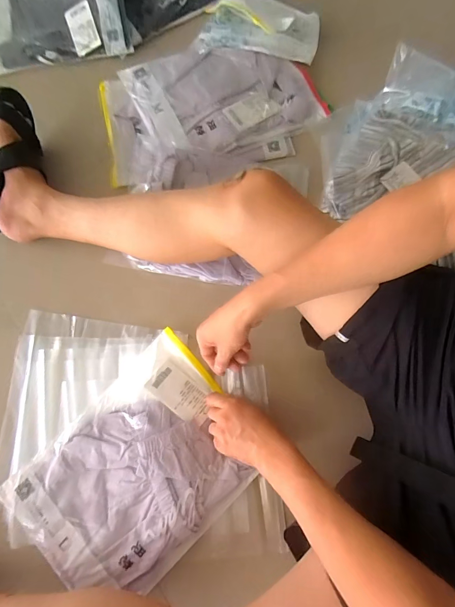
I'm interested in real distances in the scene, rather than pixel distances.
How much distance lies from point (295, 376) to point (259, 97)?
0.604 meters

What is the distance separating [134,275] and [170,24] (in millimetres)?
652

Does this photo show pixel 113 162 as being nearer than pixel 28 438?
No

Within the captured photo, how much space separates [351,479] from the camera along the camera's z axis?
1.457 feet

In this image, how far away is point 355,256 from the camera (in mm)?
402

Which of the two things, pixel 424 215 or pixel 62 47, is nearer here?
pixel 424 215

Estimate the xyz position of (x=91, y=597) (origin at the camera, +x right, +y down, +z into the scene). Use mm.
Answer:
(-188, 410, 415)

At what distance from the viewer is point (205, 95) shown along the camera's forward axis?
0.749 metres

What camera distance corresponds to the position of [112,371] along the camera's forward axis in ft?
1.965

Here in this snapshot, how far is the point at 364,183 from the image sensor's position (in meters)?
0.632

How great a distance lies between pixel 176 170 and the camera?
2.277 feet

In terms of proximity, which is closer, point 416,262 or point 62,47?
point 416,262

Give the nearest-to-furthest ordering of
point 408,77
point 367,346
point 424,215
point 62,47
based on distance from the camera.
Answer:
point 424,215 → point 367,346 → point 408,77 → point 62,47

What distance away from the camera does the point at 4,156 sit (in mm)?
662

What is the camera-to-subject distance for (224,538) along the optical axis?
0.506 meters

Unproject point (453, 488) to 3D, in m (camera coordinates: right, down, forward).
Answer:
(0.247, 0.203, 0.334)

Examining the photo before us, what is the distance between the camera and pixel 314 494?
376 millimetres

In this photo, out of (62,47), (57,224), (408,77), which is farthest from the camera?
(62,47)

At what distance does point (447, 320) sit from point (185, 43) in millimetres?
898

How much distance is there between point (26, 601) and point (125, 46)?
3.608 feet

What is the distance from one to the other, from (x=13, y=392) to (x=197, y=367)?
34.3 centimetres

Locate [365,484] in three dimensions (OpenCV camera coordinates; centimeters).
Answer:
(19.0, 25.0, 42.0)

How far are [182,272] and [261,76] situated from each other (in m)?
0.489
